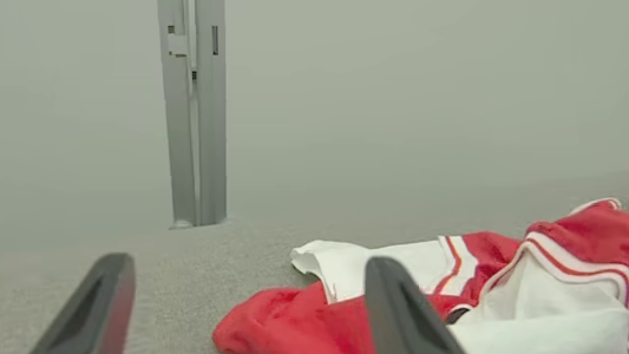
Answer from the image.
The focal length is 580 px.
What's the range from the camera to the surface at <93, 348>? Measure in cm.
7.8
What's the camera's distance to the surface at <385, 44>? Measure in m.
0.840
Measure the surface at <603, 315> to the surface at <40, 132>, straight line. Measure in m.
0.653
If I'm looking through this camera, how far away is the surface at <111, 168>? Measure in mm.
745
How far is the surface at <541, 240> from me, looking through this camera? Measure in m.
0.280
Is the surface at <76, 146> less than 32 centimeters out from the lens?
no
